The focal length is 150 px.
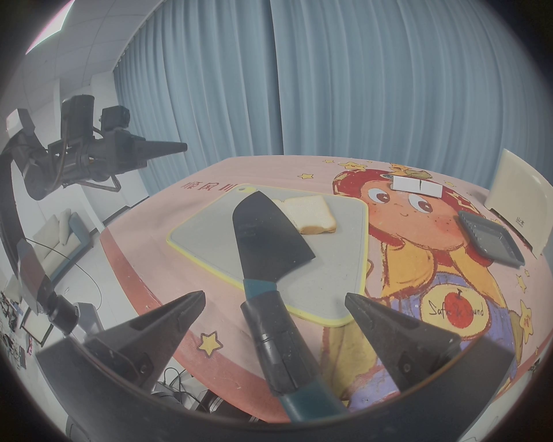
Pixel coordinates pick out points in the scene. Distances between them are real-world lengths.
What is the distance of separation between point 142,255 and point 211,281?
0.134 metres

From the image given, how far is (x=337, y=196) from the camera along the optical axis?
0.237m

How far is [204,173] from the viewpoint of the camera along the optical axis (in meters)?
0.471

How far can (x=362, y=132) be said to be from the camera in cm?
76.2

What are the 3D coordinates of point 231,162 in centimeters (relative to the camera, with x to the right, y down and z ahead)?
(-17.5, -22.6, 55.5)

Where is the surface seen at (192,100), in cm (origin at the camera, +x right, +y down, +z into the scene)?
(-76.0, -108.9, 102.1)

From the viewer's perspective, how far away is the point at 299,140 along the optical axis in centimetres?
91.5

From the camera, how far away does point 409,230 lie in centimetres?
15.7

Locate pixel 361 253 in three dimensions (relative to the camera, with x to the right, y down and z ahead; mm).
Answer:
(88, 35, 139)

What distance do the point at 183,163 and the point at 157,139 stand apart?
50.9cm

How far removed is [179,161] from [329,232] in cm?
195.9

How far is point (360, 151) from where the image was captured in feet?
2.733

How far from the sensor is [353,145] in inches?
32.51

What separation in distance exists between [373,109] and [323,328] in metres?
1.078

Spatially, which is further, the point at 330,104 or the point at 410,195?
the point at 330,104

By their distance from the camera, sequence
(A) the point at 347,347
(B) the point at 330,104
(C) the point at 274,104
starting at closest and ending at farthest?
(A) the point at 347,347 → (B) the point at 330,104 → (C) the point at 274,104

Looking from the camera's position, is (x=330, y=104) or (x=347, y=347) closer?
(x=347, y=347)

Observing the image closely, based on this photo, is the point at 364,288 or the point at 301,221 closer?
the point at 364,288

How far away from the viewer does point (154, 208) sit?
0.293 meters

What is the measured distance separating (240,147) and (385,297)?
1271 millimetres

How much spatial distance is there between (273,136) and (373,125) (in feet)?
2.150

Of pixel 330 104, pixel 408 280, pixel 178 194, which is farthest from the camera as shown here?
pixel 330 104

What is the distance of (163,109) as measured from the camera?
1.111m
